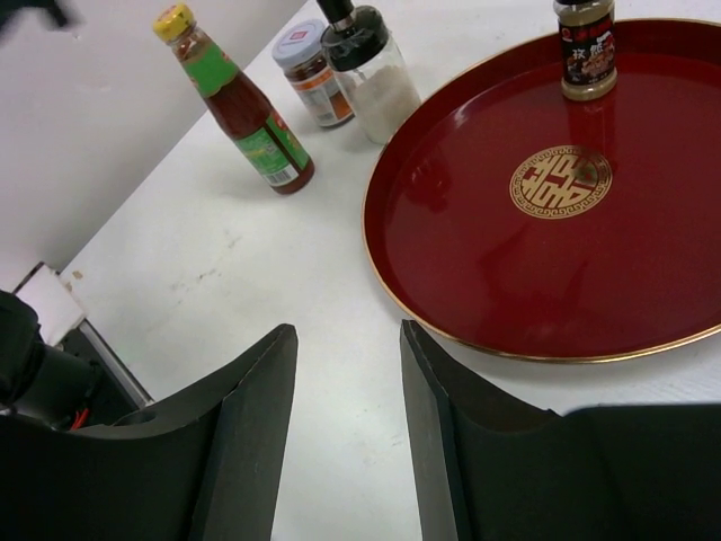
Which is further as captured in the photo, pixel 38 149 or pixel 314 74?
pixel 38 149

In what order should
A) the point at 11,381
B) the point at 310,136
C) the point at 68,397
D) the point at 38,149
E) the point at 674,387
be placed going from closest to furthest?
the point at 674,387
the point at 11,381
the point at 68,397
the point at 310,136
the point at 38,149

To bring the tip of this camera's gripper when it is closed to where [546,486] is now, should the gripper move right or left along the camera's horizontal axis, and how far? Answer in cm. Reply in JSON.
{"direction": "right", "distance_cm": 2.0}

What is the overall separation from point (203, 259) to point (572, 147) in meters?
0.372

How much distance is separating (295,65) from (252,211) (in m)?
0.156

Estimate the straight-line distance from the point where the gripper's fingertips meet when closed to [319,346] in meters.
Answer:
0.204

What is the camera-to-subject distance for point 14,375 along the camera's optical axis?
35.8 cm

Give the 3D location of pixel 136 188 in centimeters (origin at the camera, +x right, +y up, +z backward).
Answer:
(-33.4, 12.7, -65.2)

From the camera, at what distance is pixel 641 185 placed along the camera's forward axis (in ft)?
0.969

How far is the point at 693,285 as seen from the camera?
0.248 meters

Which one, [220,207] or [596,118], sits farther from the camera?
[220,207]

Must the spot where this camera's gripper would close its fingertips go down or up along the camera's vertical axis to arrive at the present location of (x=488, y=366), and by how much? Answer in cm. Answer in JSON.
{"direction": "down", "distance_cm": 3.9}

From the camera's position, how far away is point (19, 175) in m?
0.602

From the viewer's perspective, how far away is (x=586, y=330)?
260 millimetres

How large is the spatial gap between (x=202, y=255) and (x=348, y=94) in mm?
232

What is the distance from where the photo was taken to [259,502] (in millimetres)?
91

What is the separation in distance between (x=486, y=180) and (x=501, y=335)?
0.138 metres

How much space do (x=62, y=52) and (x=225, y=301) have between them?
1.502ft

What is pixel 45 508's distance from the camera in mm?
37

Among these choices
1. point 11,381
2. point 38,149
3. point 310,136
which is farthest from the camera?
point 38,149

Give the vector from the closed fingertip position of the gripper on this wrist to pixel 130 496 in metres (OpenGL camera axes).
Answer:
(-0.021, -0.006, 0.100)

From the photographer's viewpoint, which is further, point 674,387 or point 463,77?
point 463,77

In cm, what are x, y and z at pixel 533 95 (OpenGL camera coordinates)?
(15.0, 15.7, -38.6)

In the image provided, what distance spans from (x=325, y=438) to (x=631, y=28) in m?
0.395

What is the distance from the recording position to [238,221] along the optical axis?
48.8cm

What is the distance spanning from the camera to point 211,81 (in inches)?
14.63

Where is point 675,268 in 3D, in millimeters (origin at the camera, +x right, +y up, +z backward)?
(184, 3, -257)
